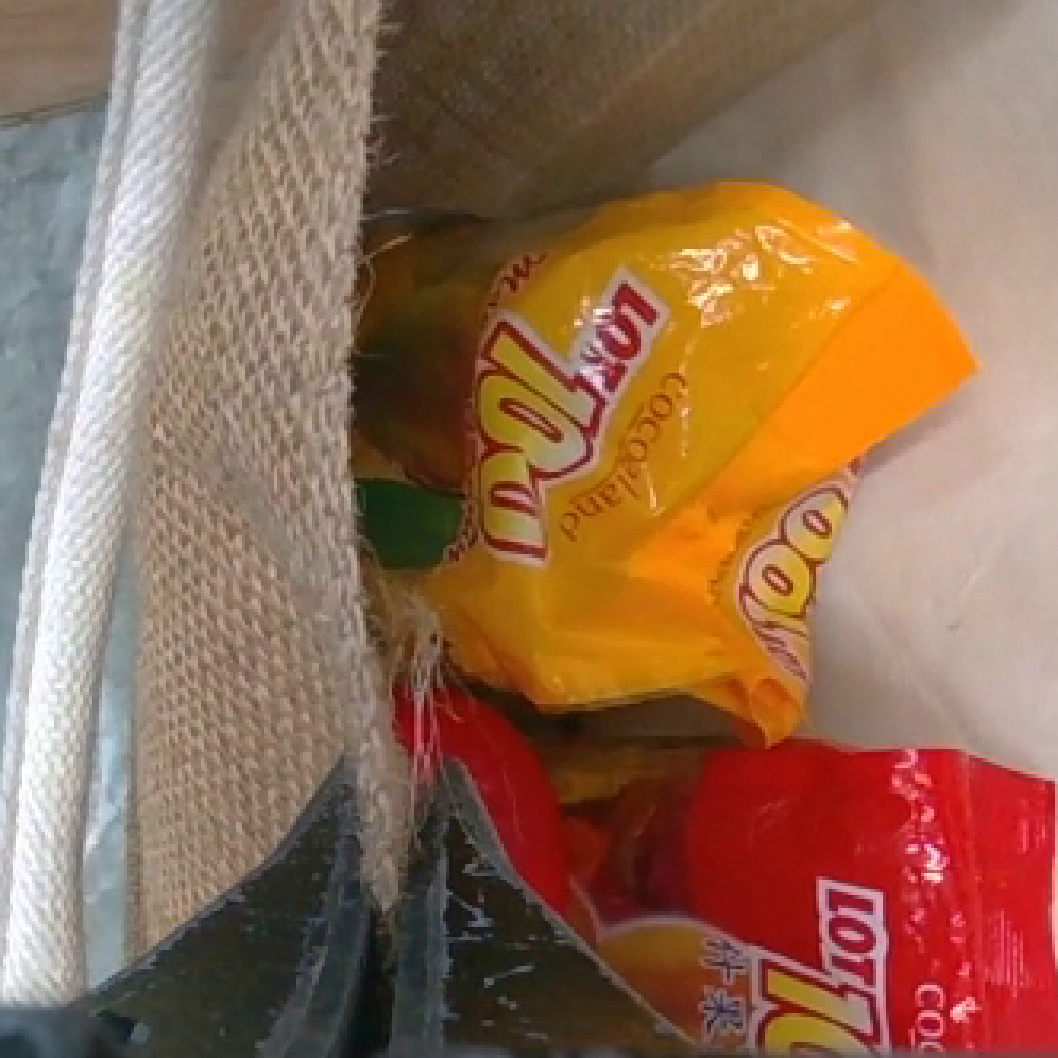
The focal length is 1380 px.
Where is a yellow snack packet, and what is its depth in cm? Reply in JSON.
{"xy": [638, 371], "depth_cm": 27.0}
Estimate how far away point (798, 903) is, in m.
0.260
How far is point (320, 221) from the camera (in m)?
0.124
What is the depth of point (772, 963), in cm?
26.6
